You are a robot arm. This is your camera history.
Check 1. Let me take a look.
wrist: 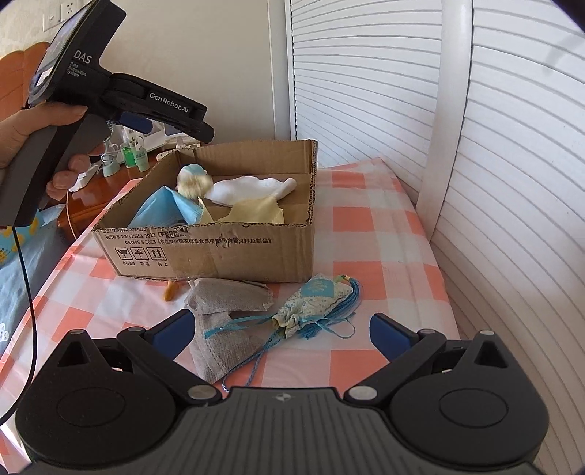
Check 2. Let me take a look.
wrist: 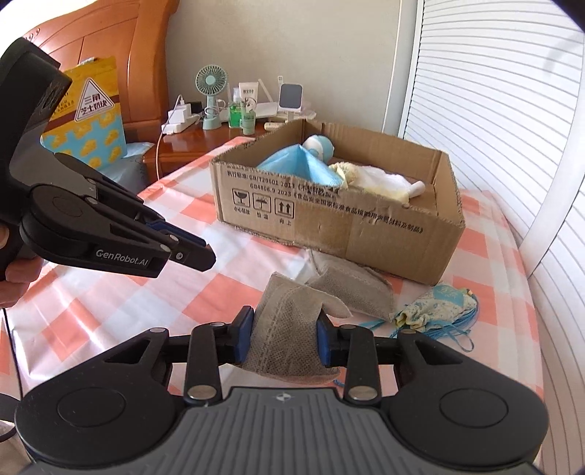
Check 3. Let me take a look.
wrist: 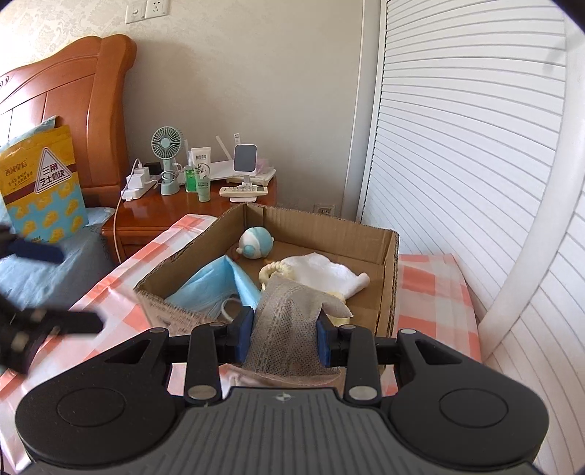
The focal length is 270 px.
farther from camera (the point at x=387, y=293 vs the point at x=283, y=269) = The point at x=283, y=269.
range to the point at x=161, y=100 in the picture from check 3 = 77.4 cm.
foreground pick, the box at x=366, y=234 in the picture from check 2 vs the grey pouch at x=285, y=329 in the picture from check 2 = The grey pouch.
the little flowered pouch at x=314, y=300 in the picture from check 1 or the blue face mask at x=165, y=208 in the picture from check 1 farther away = The blue face mask.
